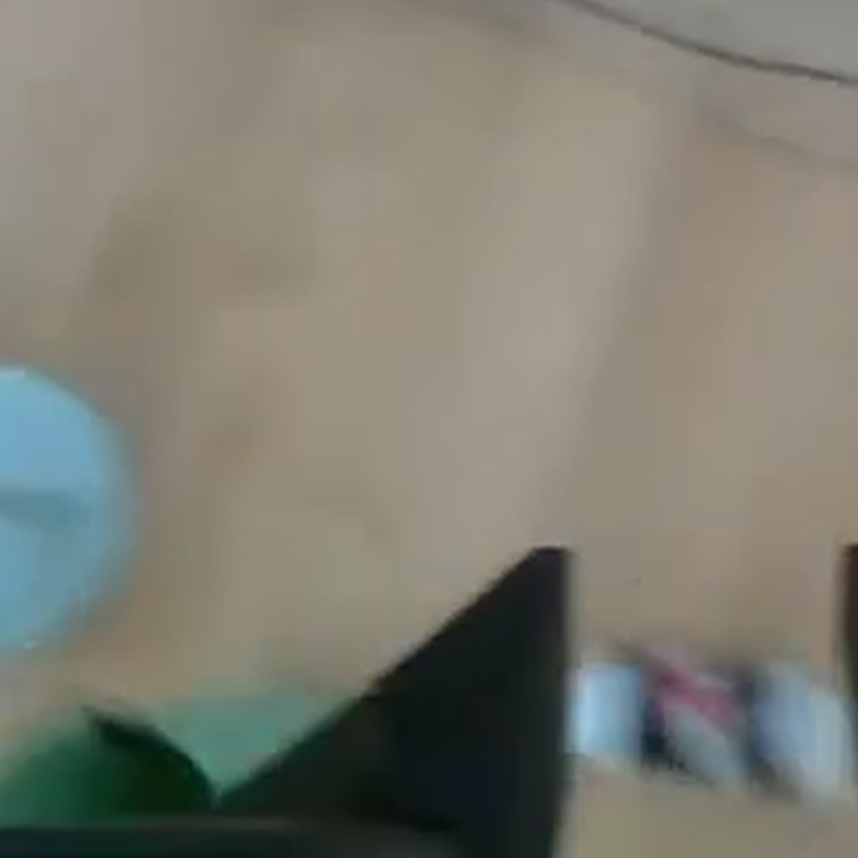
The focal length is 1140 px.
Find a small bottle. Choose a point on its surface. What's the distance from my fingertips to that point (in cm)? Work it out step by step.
Where the fingertips would meet: at (699, 584), depth: about 11.0 cm
Small bottle: at (698, 719), depth: about 33.5 cm
Forward = object depth - fingertip depth = 33.5 - 11.0 = 22.5 cm
Right of the fingertips: about 2.1 cm
Down from the fingertips: about 7.9 cm
Distance = sqrt(forward^2 + right^2 + down^2) = sqrt(22.5^2 + 2.1^2 + 7.9^2) = 23.9 cm
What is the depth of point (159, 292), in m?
0.405
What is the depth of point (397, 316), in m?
0.391
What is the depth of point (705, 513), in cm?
37.1
